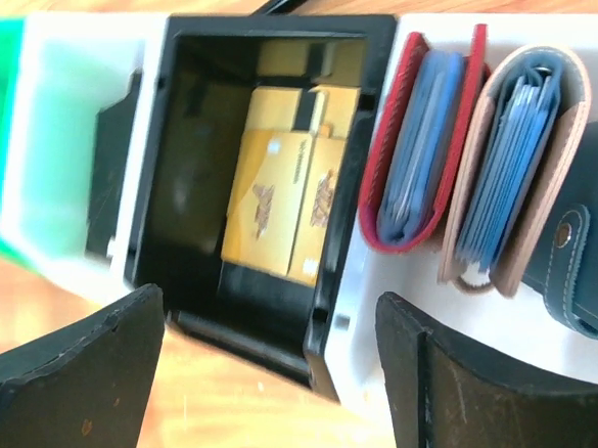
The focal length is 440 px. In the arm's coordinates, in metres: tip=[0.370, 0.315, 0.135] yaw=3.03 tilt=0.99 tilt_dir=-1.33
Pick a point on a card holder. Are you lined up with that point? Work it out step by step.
Card holder: at (530, 118)
Going straight down, the gripper lands at: (318, 287)
Offset right in the image ≈ 0.080 m
Offset up in the image ≈ 0.053 m
Image right, in the arm's axes = (cos(yaw), sin(yaw)) = (cos(3.03), sin(3.03)) = (-0.994, 0.111)
Image up, in the arm's axes = (-sin(yaw), cos(yaw)) = (-0.111, -0.994)
Move = offset right · image right + offset up · image up = 0.080 · (-0.994, 0.111) + 0.053 · (-0.111, -0.994) = (-0.085, -0.044) m
Goal = tip + move = (0.370, 0.315) + (-0.085, -0.044) = (0.285, 0.271) m
Distance to move = √((-0.085)² + (-0.044)²) = 0.096 m
Lined up (within 0.02 m)? 0.096 ≥ 0.02, so no
